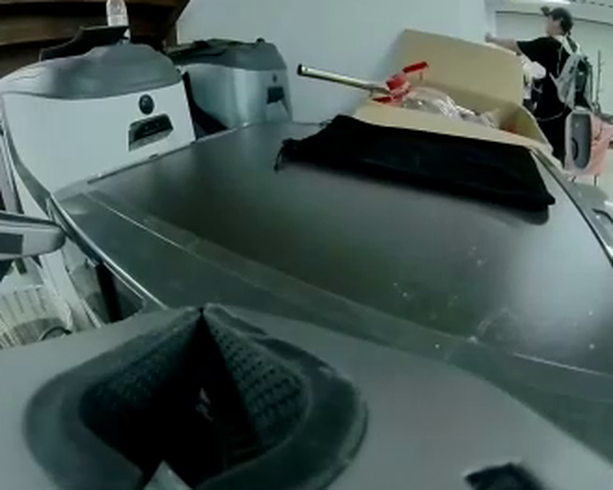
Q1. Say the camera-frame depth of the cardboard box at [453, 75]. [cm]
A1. 106.2 centimetres

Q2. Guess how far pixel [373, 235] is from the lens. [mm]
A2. 243 millimetres

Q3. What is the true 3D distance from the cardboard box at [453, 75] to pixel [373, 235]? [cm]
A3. 120.7 centimetres

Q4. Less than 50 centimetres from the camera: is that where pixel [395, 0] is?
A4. No

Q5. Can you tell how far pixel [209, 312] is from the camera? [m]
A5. 0.104 metres

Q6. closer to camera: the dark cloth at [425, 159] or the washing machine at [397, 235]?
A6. The washing machine

